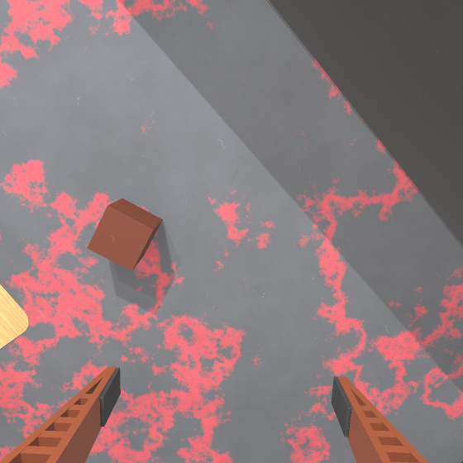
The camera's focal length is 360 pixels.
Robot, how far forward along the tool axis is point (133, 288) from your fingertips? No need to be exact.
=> 11 cm
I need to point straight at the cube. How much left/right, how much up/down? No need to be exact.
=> left by 7 cm, then up by 6 cm
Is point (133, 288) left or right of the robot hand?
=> left
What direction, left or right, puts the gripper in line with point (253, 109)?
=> right
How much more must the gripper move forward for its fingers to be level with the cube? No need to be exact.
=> 7 cm
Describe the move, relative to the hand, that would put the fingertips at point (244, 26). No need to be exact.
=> right by 1 cm, then up by 19 cm, then forward by 10 cm
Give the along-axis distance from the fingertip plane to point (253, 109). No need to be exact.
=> 10 cm
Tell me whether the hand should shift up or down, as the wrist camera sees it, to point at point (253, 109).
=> up
